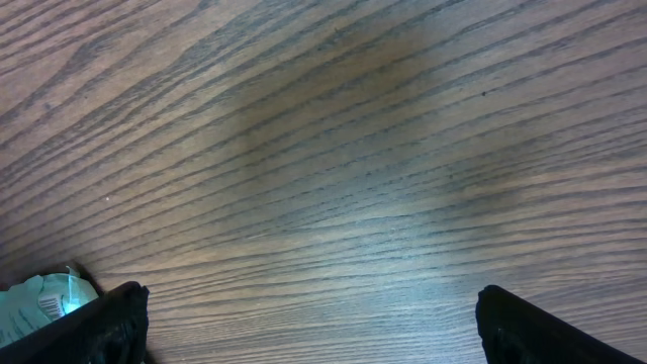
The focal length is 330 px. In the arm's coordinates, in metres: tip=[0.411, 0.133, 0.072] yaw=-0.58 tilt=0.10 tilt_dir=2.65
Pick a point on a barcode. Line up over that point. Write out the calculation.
Barcode: pixel (48, 302)
Where the gripper would land: (336, 184)
Offset right in the picture ≈ -0.178 m
Offset up in the picture ≈ -0.084 m
Picture right, in the arm's axes = (cos(yaw), sin(yaw)) = (cos(-0.58), sin(-0.58)) = (0.836, -0.548)
Picture up, in the arm's axes = (-sin(yaw), cos(yaw)) = (0.548, 0.836)
Move = offset right * picture right + offset up * picture up = -0.178 * (0.836, -0.548) + (-0.084) * (0.548, 0.836) = (-0.195, 0.027) m
Goal = tip + move = (0.411, 0.133) + (-0.195, 0.027) = (0.216, 0.160) m
Distance to move = sqrt((-0.195)^2 + 0.027^2) = 0.197 m
Lined up before the move (within 0.02 m)? 0.197 >= 0.02, so no
